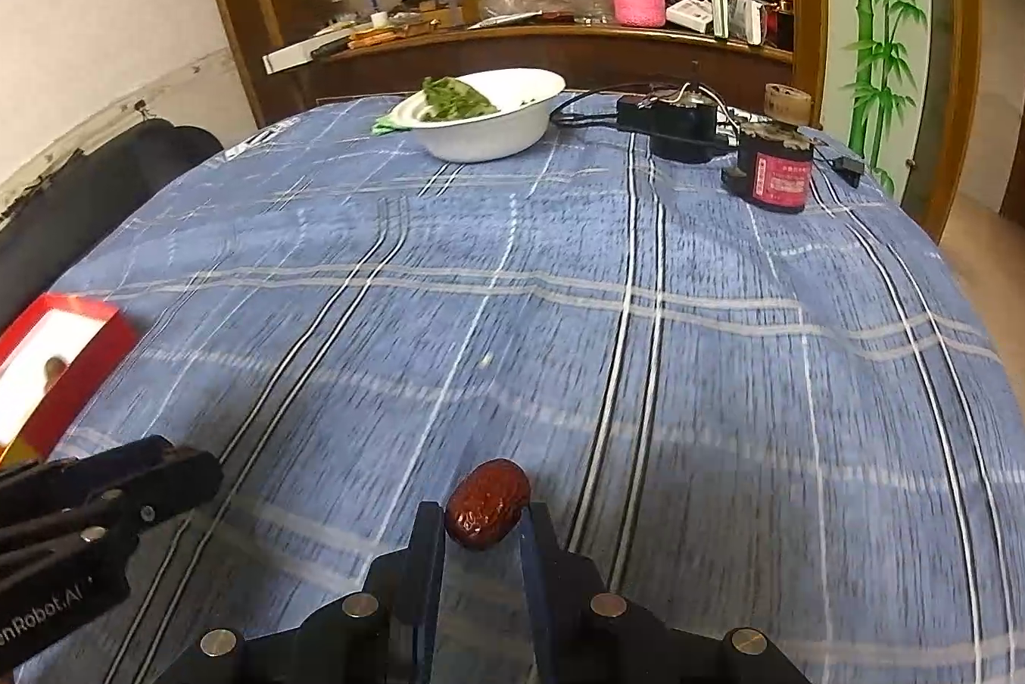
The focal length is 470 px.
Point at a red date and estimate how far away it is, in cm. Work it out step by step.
Position in the image: (487, 502)
Edge pixels: (463, 479), (512, 528)
Span in pixels = sqrt((512 - 463)^2 + (528 - 479)^2) = 69 px
True span: about 1.9 cm
Distance from the camera = focal length * true span / span in pixels = 470 * 1.9 / 69 = 12.9 cm
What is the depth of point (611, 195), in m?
0.232
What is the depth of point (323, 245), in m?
0.293
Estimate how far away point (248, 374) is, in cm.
21.7
